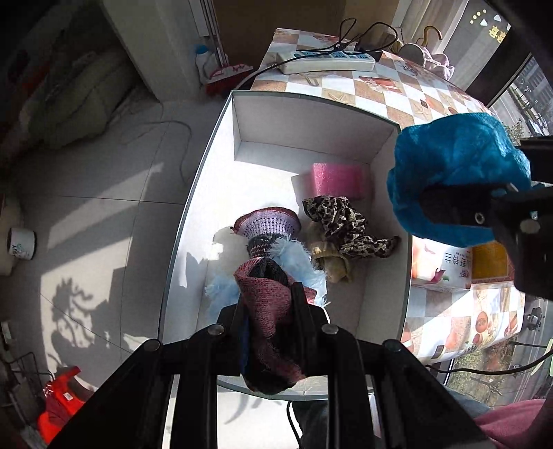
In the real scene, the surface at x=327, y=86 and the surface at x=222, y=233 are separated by 33.7 cm, point to point.
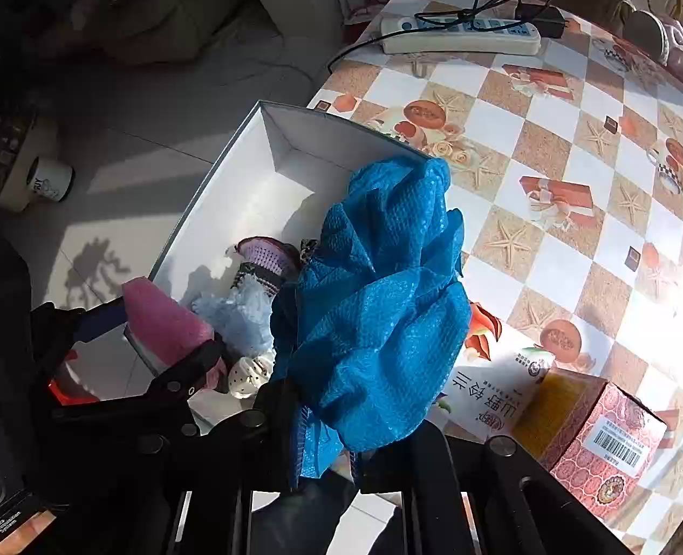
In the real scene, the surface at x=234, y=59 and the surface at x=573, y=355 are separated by 159.2 cm, point to point.
